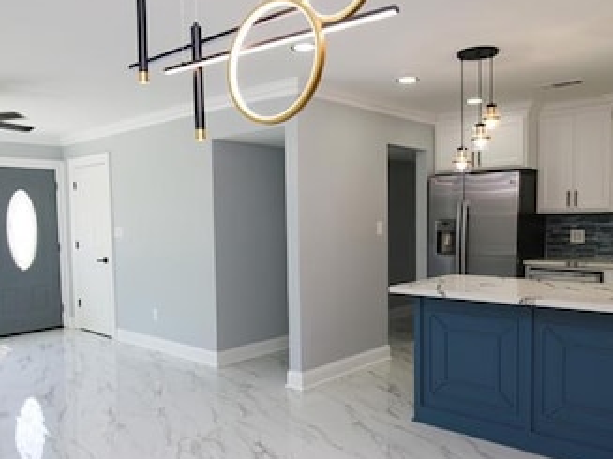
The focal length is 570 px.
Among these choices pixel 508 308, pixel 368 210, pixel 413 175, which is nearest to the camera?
pixel 508 308

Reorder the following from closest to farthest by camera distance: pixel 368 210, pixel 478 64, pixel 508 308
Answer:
1. pixel 508 308
2. pixel 478 64
3. pixel 368 210

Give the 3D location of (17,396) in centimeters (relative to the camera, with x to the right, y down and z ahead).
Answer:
(-235, 136, 435)

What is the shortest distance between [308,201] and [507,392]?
2027 mm

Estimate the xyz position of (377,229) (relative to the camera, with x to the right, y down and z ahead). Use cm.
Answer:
(64, 1, 538)

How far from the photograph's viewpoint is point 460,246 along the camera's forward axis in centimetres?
585

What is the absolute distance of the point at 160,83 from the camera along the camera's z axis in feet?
14.6

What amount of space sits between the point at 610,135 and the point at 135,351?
5.08 metres

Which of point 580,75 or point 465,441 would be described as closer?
point 465,441

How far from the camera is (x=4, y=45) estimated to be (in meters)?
3.38

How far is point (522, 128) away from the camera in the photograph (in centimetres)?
576

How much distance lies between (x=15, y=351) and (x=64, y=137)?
2663 mm

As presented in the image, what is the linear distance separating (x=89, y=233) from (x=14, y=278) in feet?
3.54

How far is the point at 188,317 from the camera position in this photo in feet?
18.0

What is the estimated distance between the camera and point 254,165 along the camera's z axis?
222 inches

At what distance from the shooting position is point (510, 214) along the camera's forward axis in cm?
565

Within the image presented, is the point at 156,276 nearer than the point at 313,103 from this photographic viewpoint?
No

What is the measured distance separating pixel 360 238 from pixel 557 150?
7.38 ft

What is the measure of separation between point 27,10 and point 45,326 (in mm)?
5108

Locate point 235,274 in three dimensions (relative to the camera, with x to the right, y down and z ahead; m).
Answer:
(-0.70, 0.44, 5.40)

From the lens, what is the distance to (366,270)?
17.2ft

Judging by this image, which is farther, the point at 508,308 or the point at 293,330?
the point at 293,330

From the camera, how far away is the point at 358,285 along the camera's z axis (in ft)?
16.9
